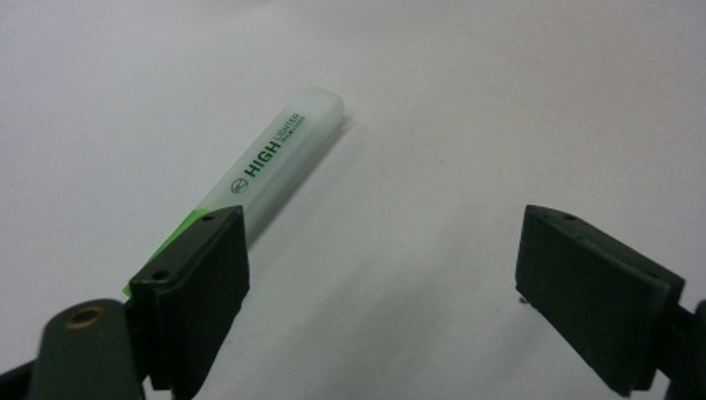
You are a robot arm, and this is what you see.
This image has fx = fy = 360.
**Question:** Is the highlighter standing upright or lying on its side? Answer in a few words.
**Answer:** lying on its side

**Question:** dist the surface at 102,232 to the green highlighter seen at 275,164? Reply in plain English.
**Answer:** That's roughly 3.4 inches.

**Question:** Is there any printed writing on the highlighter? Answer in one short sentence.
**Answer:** Yes, the word "HIGHLIGHTER" is printed on it.

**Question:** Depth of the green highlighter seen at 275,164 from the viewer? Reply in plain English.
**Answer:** About 6.4 inches from the camera.

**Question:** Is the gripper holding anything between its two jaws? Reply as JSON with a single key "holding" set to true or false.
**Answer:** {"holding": false}

